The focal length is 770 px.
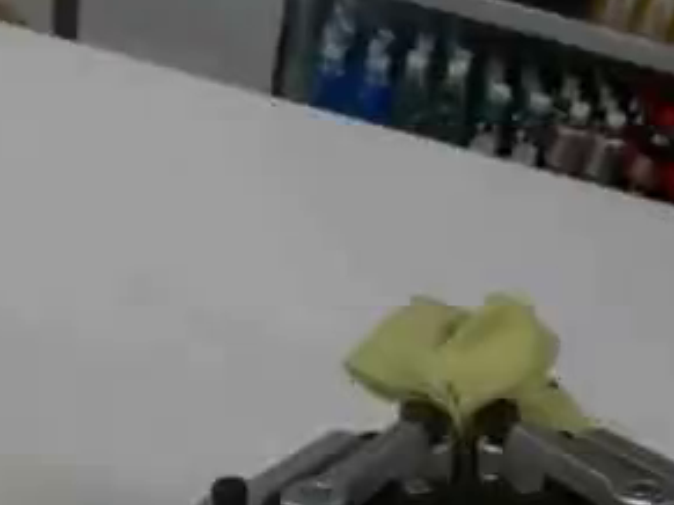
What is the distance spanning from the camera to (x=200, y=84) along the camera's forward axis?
0.611 metres

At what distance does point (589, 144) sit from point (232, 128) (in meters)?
0.906

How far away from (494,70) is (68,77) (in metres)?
0.951

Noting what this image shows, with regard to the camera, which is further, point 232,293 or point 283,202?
point 283,202

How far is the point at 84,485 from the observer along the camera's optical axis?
0.309 meters

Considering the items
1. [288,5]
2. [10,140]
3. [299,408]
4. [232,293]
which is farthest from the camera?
[288,5]

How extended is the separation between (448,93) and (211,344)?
101.1cm

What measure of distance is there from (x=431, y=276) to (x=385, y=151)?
151mm

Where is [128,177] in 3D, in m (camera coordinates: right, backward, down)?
(-0.128, -0.488, -0.047)

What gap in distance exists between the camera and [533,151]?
1.335 metres

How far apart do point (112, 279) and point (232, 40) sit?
162.8 cm

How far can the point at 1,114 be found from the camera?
51.6cm

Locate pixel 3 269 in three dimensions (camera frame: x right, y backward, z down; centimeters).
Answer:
(-16.4, -39.8, 0.8)

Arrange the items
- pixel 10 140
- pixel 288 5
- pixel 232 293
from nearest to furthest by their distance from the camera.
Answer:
pixel 232 293 < pixel 10 140 < pixel 288 5

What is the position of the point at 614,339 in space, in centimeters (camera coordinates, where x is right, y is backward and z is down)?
(16.7, -44.6, 5.2)

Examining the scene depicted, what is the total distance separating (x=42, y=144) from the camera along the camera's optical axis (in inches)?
19.59

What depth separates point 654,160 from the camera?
130.2 cm

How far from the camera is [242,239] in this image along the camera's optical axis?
45.7 centimetres

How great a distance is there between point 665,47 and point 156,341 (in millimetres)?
1102

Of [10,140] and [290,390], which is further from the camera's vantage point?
[10,140]

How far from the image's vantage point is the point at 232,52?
1.951 meters

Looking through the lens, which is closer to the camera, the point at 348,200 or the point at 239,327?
the point at 239,327

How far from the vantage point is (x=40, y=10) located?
1984mm
